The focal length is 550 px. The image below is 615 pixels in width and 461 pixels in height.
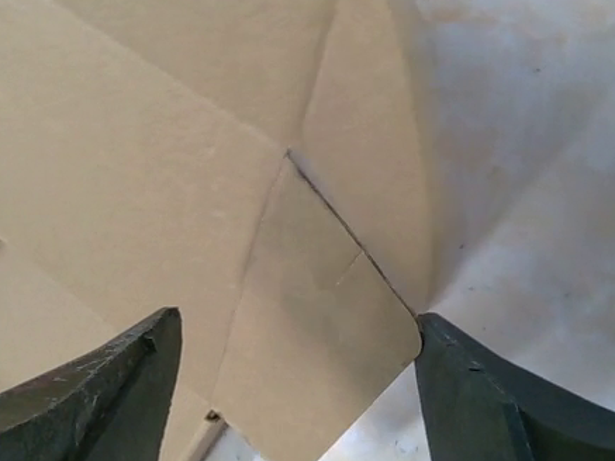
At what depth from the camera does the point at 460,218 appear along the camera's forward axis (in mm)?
276

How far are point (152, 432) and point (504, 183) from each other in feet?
0.68

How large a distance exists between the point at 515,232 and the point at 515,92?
2.67 inches

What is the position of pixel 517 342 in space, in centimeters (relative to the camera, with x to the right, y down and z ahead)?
(9.9, 5.3, 25.8)

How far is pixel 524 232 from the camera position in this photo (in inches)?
10.24

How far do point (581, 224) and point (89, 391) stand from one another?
0.23 metres

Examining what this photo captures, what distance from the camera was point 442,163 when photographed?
0.28 m

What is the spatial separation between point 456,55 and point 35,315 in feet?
1.00

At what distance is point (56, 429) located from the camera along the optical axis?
0.07 m

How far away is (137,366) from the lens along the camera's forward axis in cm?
10.9

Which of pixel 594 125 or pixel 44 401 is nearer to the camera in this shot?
pixel 44 401

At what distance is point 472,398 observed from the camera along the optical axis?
0.10 metres

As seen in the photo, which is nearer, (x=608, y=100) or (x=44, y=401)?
(x=44, y=401)

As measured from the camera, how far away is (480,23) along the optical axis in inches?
10.96

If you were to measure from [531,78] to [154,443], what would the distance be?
0.23m

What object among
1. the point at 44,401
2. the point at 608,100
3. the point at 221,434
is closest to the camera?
the point at 44,401

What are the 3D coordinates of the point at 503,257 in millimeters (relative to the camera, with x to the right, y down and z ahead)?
(94, 13, 264)

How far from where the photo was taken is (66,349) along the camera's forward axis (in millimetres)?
354

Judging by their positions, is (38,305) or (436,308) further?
(38,305)

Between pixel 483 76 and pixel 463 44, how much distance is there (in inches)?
0.82

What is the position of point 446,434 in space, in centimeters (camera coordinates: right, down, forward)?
(2.9, 4.3, 11.4)

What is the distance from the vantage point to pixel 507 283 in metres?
0.26

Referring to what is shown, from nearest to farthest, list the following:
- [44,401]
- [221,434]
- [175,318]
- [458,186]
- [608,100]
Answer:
[44,401]
[175,318]
[608,100]
[458,186]
[221,434]
